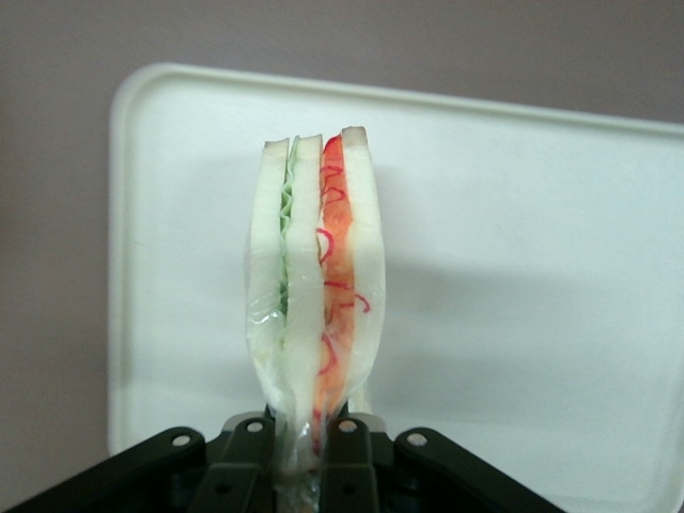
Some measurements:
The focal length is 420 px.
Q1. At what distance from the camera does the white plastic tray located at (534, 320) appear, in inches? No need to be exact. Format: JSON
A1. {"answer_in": 10}

